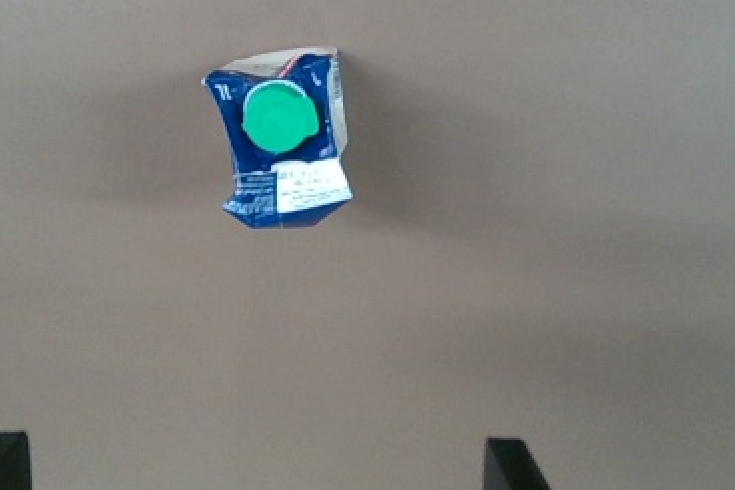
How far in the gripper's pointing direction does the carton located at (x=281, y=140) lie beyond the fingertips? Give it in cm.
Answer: approximately 19.8 cm
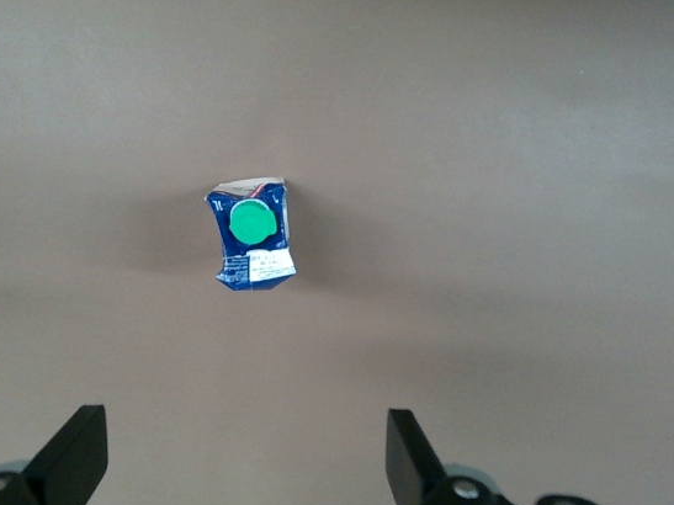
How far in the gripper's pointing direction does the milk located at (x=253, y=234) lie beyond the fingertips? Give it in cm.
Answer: approximately 19.6 cm
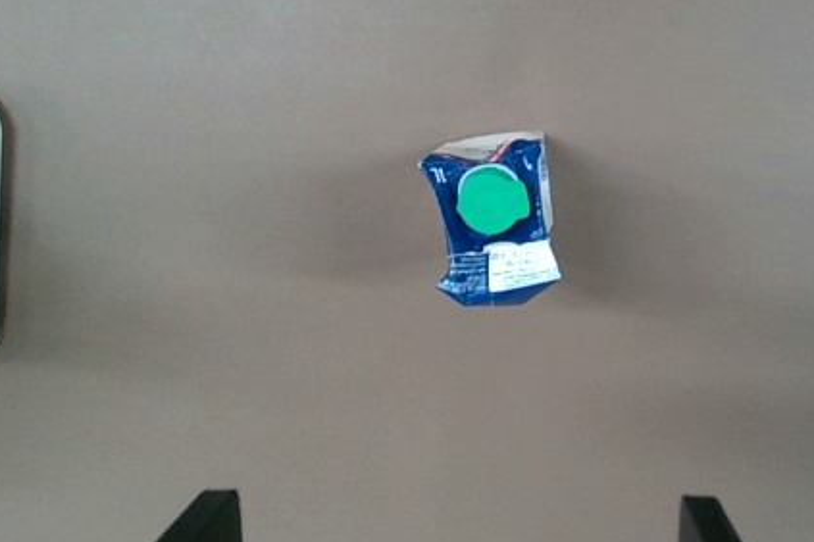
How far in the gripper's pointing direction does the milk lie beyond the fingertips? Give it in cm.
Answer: approximately 20.0 cm
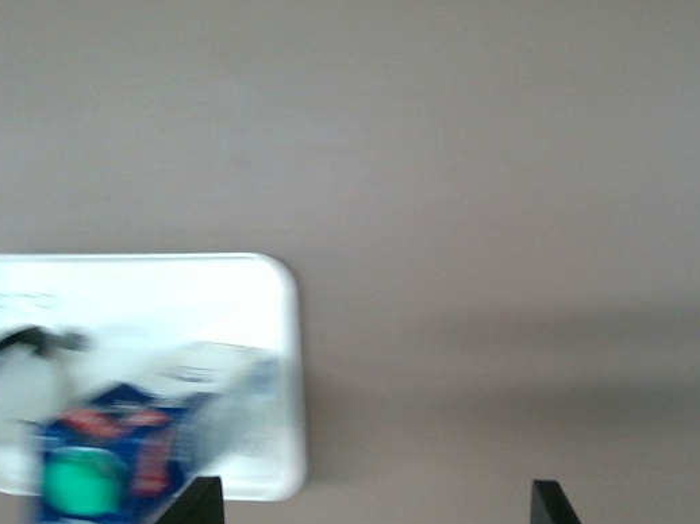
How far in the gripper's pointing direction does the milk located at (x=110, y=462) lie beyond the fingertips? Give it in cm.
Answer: approximately 9.5 cm
